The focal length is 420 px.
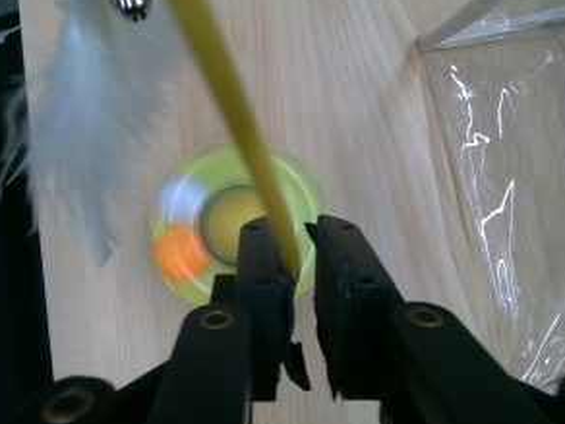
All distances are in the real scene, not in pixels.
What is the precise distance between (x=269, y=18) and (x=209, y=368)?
0.255 meters

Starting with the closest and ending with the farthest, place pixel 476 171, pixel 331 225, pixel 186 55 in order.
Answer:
1. pixel 331 225
2. pixel 186 55
3. pixel 476 171

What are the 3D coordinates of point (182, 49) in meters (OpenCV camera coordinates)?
(-0.061, -0.099, 0.254)

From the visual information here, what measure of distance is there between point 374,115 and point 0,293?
0.833 feet

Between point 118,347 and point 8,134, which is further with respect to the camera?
point 8,134

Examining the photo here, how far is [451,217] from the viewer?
10.72 inches

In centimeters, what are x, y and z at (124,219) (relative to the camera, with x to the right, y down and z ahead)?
(-9.1, 0.4, 23.8)

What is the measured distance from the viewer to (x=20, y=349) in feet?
0.795

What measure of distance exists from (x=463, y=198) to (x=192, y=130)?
176 mm

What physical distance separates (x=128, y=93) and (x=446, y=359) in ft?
0.773

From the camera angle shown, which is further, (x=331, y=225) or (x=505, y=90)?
(x=505, y=90)

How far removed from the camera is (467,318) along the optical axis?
0.266 m

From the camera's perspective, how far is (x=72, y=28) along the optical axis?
0.246 m

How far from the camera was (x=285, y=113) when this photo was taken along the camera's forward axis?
10.30 inches

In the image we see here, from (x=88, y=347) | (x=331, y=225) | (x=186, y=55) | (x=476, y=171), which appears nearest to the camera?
(x=331, y=225)

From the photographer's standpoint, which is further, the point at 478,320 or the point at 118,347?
the point at 478,320

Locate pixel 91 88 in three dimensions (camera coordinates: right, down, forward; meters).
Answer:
(-0.113, -0.073, 0.244)

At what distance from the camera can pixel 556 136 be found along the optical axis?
0.964 ft

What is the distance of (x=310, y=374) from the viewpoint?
0.244 meters

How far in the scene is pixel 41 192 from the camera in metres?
0.232

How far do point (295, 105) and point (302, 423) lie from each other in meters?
0.189

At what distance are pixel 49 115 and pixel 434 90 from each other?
240 mm

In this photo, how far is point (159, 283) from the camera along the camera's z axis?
237 millimetres
